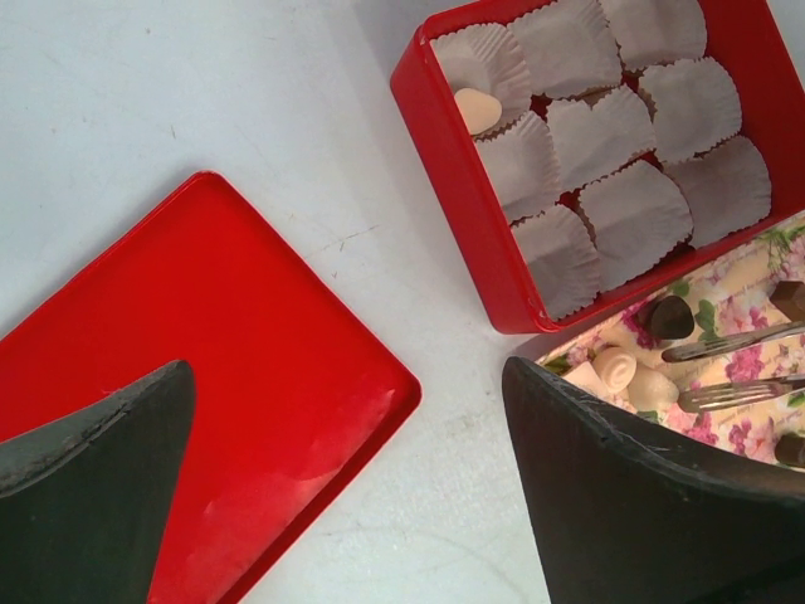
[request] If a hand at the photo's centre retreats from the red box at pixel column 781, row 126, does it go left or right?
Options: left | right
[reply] left
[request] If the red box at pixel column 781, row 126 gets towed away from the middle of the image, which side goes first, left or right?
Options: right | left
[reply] right
